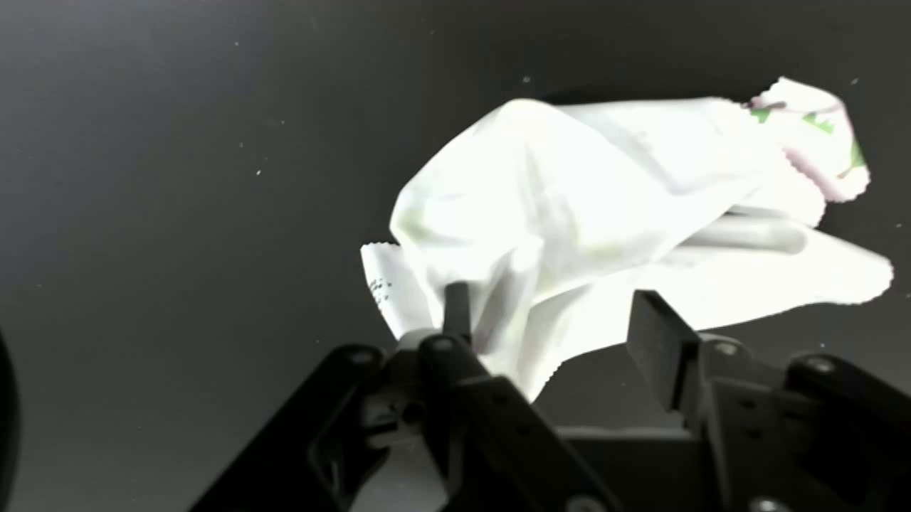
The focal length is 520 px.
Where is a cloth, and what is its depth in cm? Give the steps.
Position in the image: (569, 184)
Opposite edges: (371, 294), (848, 154)
Apparent size = √((848 − 371)² + (294 − 154)²) = 497 px
True size ≈ 18.2 cm
Depth = focal length × true size ÷ apparent size = 520 × 18.2 ÷ 497 = 19.0 cm
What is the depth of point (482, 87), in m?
0.190
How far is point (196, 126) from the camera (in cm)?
22.2
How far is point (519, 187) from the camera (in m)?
0.183
